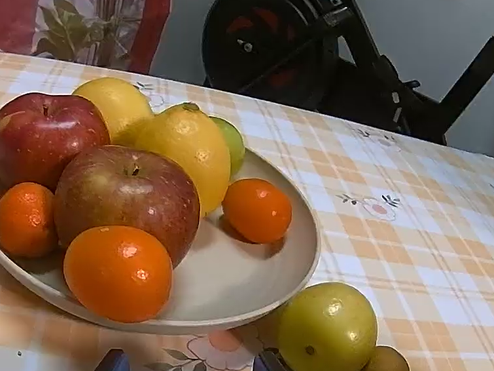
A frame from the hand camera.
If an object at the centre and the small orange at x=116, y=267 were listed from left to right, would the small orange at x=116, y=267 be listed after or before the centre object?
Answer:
before
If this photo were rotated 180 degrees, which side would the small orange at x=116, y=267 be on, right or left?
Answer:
right
